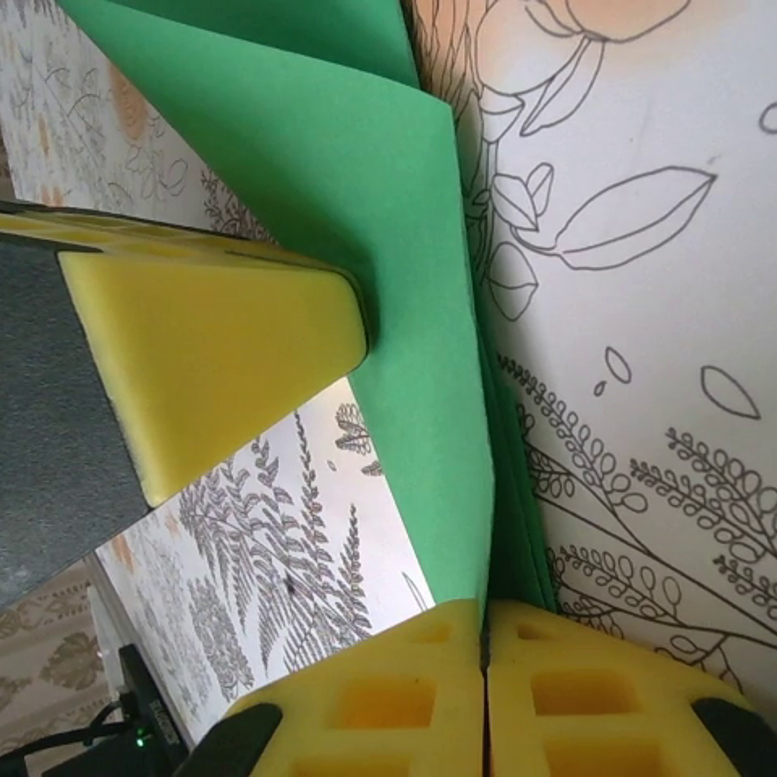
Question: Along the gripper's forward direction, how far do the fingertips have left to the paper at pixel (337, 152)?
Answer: About 2.8cm.

